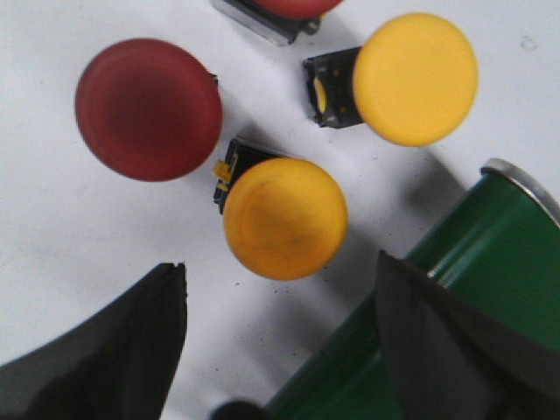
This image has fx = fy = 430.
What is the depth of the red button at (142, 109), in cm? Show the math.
Physical size: about 3.8 cm
Opposite edges: (75, 109), (221, 109)
Apparent size = 221 - 75 = 146 px
Distance = focal length * physical size / apparent size = 430 * 3.8 / 146 = 11.2 cm
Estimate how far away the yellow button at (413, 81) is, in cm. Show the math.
Physical size: about 3.7 cm
Opposite edges: (370, 125), (462, 33)
Apparent size = sqrt((462 - 370)^2 + (125 - 33)^2) = 130 px
Distance = focal length * physical size / apparent size = 430 * 3.7 / 130 = 12.2 cm
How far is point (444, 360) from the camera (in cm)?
8.4
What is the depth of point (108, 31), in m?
0.178
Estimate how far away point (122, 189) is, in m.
0.192
